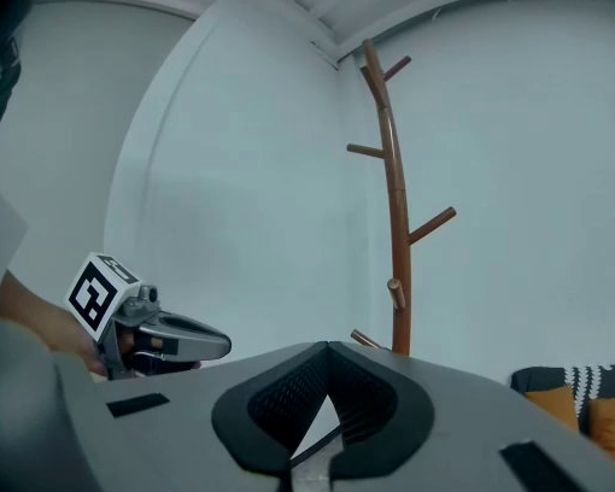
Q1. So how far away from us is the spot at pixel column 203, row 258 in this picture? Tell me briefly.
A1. Around 51.5 cm.

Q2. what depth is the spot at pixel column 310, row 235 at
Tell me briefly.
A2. 75.8 cm.

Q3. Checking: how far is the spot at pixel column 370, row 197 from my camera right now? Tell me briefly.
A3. Roughly 90.5 cm.

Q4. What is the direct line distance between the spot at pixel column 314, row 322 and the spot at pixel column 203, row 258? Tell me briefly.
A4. roughly 50.4 cm

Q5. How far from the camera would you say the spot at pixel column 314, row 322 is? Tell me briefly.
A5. Depth: 75.3 cm.

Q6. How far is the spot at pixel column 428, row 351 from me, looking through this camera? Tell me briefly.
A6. Somewhere near 65.3 cm.

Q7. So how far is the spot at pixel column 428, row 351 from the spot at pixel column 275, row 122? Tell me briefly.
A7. It's about 120.9 cm.

